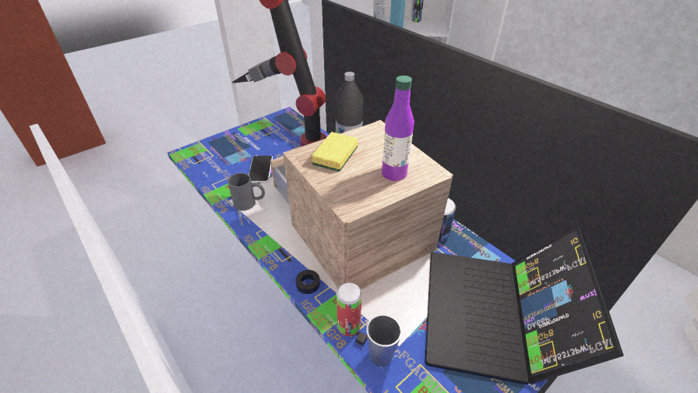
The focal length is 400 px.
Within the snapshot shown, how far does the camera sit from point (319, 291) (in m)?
0.981

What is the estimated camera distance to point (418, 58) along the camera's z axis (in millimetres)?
1274

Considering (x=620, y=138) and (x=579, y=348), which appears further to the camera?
(x=620, y=138)

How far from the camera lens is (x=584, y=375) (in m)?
1.665

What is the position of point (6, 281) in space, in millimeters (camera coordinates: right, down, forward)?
(-1727, 430, 2001)

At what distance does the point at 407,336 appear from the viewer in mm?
891

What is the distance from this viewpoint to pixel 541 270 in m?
0.936

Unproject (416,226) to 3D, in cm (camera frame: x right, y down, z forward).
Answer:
(16.2, 7.2, 95.3)

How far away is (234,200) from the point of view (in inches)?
46.15

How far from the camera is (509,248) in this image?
1.321m

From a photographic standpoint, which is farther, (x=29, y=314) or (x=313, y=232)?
(x=29, y=314)

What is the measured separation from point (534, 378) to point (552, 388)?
103.5cm

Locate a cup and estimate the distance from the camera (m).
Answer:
[384,335], 0.850 m

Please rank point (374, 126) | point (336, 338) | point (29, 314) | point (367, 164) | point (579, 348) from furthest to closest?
1. point (29, 314)
2. point (374, 126)
3. point (367, 164)
4. point (336, 338)
5. point (579, 348)

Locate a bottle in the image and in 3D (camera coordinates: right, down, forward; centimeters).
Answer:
(398, 132), at (10.2, -13.1, 81.7)

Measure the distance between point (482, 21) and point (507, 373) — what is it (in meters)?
1.676

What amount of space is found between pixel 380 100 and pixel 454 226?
1.982ft

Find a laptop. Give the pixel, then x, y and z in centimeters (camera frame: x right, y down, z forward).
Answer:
(519, 313), at (39.6, 27.2, 91.9)

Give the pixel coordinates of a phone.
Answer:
(260, 168)

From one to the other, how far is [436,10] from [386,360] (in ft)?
7.196

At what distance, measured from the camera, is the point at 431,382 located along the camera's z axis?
0.816 m
